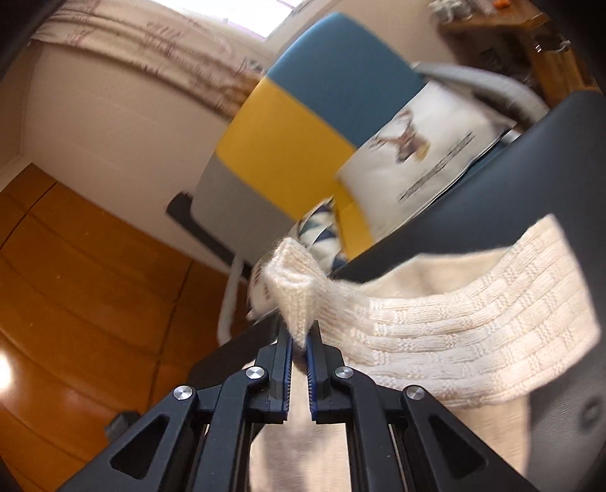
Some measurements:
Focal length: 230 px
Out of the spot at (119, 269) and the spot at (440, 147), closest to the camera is the spot at (440, 147).
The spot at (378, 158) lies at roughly 56.3 cm from the camera.
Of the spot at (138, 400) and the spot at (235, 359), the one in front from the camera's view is the spot at (235, 359).
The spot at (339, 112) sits 63.3 cm from the camera.
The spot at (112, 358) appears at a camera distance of 88.1 cm.
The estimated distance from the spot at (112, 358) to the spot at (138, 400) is 26.0 cm.
